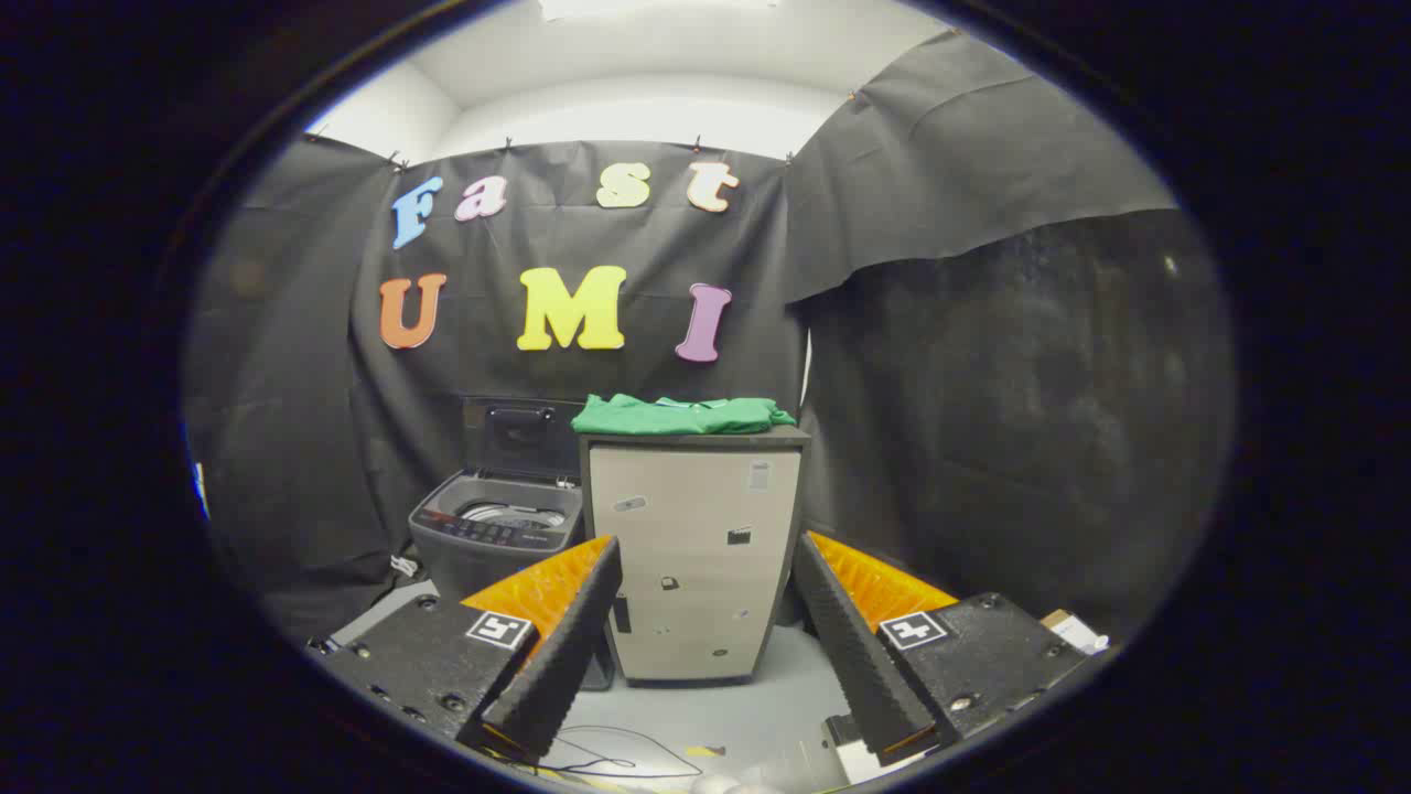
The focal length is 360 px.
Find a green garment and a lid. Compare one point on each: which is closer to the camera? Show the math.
Green garment: pixel (746, 415), depth ~ 59.0 cm
Lid: pixel (521, 439), depth ~ 79.1 cm
Comparison: 59.0 < 79.1
Closer to the camera: green garment
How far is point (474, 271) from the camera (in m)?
0.96
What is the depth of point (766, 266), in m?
1.18
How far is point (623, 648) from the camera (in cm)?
57.6
